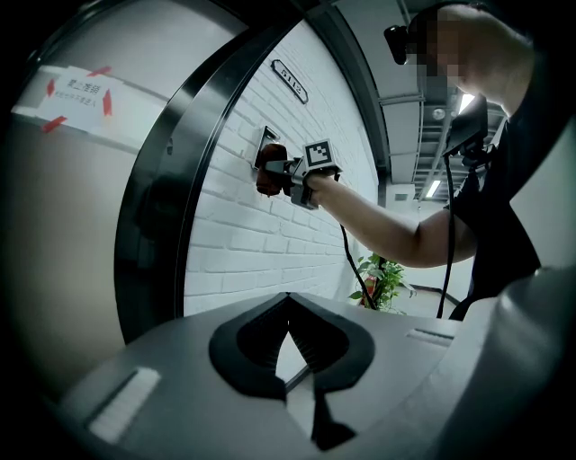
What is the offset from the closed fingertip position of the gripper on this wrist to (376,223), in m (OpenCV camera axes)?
(0.175, -0.065, 0.144)

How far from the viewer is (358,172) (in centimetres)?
141.7

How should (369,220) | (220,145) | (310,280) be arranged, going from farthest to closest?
(310,280) > (220,145) > (369,220)

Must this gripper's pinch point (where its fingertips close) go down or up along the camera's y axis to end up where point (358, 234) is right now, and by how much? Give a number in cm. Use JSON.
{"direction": "up", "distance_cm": 3.9}

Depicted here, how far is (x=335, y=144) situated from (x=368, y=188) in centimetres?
153.4

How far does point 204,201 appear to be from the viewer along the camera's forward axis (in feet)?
0.950

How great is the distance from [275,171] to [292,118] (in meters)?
0.379

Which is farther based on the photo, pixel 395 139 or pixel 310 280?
pixel 395 139

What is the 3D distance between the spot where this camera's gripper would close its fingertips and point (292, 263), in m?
0.475

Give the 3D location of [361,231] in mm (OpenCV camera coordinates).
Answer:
(157, 6, 274)

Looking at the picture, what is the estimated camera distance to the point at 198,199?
0.277m

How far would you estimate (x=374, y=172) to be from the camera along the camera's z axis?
2393mm

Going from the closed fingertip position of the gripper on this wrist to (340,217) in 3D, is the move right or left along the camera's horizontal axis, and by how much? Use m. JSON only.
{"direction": "right", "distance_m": 0.108}

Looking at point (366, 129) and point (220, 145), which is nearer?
point (220, 145)

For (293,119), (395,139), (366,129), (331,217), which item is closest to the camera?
(293,119)

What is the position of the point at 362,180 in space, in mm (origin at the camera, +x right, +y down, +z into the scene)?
(966, -643, 1608)

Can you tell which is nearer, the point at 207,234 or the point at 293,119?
the point at 207,234

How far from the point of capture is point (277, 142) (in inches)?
16.26

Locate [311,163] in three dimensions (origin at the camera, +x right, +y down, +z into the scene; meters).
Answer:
(0.049, -0.140, 0.274)

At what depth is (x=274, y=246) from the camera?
19.06 inches

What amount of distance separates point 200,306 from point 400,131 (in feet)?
10.162

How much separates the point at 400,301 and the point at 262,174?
4366mm

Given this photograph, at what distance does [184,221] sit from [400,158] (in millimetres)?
3609

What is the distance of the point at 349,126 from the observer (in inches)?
45.66

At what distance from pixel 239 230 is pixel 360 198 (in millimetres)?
319

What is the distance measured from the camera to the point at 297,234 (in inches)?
23.14

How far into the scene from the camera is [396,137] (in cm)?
177.5
